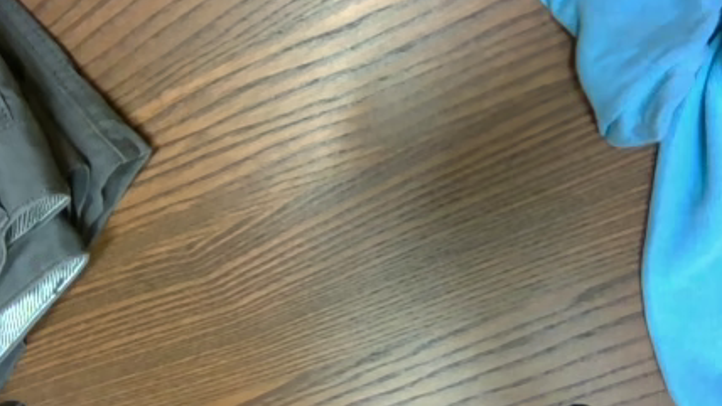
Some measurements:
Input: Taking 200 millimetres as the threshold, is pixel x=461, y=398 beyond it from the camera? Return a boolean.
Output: True
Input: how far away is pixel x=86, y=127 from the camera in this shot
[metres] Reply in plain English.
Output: The range from the camera to pixel x=86, y=127 is 0.267 metres.
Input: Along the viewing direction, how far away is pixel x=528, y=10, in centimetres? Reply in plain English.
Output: The estimated depth of pixel x=528, y=10 from the camera is 23.5 centimetres.
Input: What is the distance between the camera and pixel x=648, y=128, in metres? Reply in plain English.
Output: Measured from the camera, pixel x=648, y=128 is 0.220 metres away.
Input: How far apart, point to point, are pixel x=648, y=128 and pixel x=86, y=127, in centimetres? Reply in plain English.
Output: Pixel x=86, y=127 lies at a distance from pixel x=648, y=128 of about 25.1 centimetres.
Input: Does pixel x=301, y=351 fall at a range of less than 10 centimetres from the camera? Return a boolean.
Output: False
